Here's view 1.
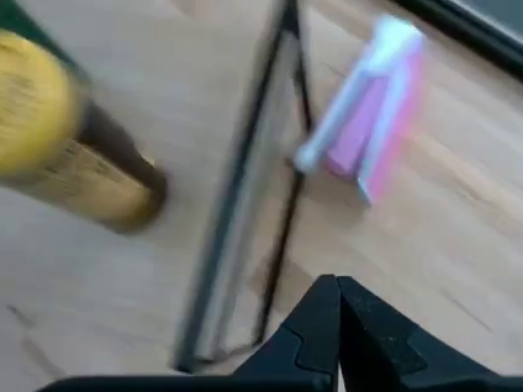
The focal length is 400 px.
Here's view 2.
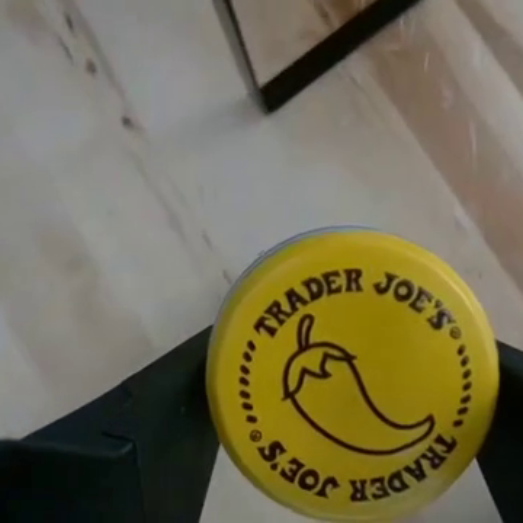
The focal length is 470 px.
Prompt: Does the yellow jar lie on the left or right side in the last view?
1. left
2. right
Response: 2.

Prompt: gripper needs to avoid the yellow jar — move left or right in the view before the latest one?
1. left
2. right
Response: 2.

